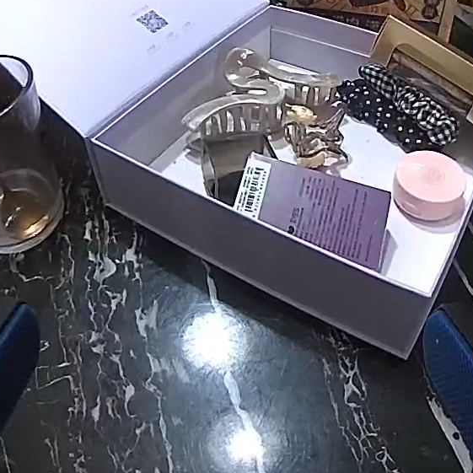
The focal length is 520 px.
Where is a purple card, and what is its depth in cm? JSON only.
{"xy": [327, 219], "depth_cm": 29.3}
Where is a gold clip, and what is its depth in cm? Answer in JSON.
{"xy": [314, 131], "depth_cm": 35.8}
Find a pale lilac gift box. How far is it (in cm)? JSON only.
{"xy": [272, 266], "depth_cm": 27.7}
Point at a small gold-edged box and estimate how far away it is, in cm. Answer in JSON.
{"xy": [441, 76], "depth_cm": 34.0}
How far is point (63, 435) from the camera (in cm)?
23.4
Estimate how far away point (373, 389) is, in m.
0.246
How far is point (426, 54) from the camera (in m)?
0.341
